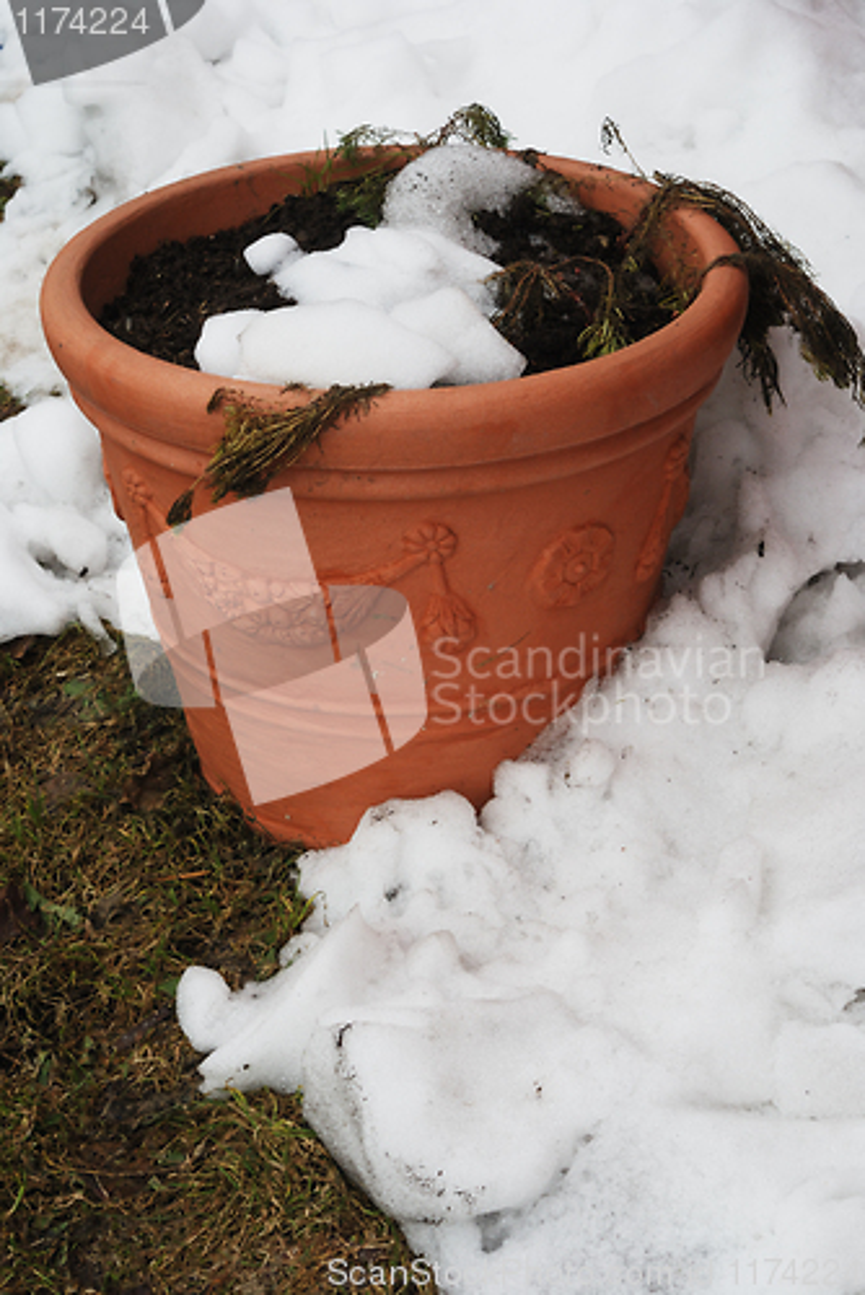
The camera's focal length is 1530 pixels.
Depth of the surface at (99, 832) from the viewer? 103.6 cm, roughly.
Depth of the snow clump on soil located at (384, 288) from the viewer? 88.4 cm, roughly.
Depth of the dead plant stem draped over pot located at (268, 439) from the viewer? 77.5 cm, roughly.
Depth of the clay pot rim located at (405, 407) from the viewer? 78.1 cm, roughly.
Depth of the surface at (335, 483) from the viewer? 80.8 cm, roughly.
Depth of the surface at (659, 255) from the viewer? 95.9 cm, roughly.
